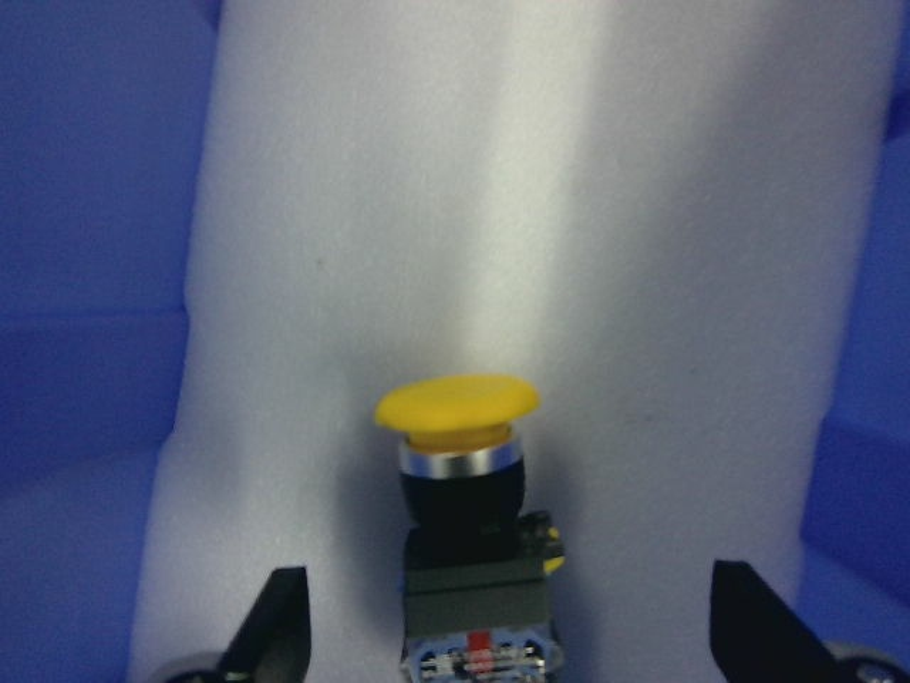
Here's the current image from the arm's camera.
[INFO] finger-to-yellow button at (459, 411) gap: 0.04 m.
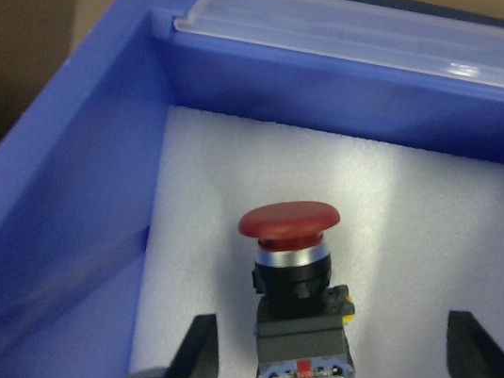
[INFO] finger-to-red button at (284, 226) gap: 0.04 m.
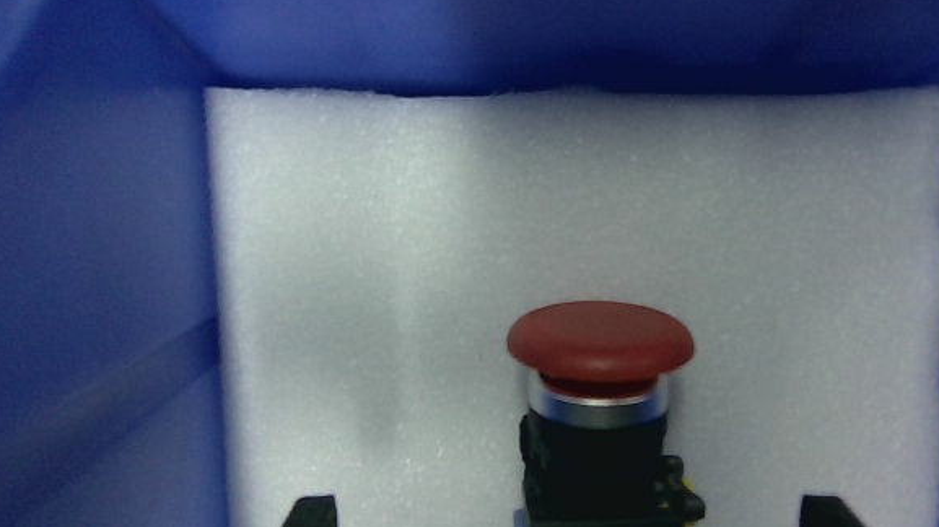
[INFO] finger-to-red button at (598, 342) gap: 0.04 m.
